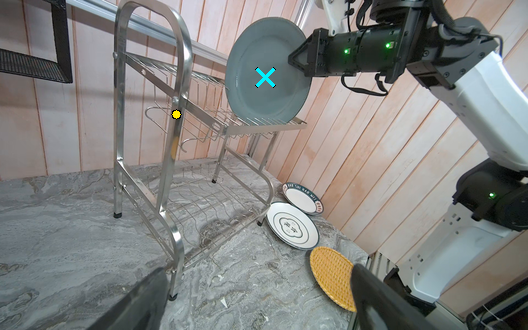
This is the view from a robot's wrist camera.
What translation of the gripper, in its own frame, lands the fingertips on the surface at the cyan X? Right 2.1 cm / up 7.6 cm / forward 39.2 cm.
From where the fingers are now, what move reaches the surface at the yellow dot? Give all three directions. Left 10.2 cm / up 4.1 cm / forward 18.2 cm.
